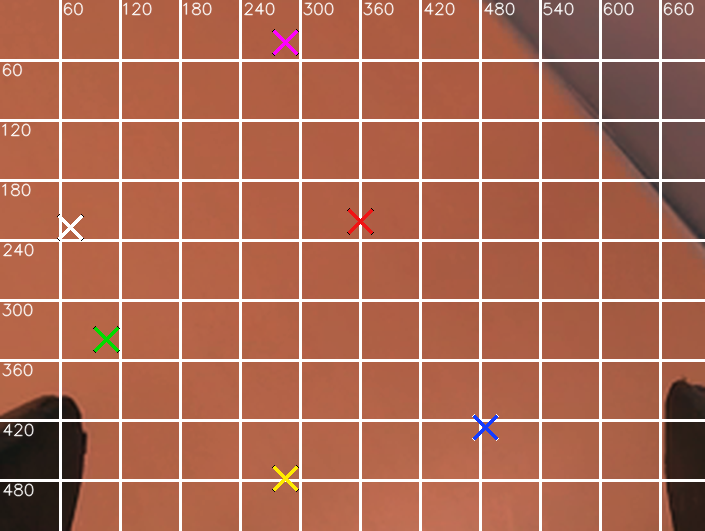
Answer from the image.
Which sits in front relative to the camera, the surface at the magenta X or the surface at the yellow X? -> the surface at the yellow X
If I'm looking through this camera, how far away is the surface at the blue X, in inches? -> 14.8 inches
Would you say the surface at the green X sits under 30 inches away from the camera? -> yes
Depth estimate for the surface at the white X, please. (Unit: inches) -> 16.8 inches
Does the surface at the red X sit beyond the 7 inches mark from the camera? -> yes
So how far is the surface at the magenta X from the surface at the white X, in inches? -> 4.9 inches
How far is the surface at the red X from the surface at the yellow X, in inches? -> 4.3 inches
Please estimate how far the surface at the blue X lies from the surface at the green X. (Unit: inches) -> 6.0 inches
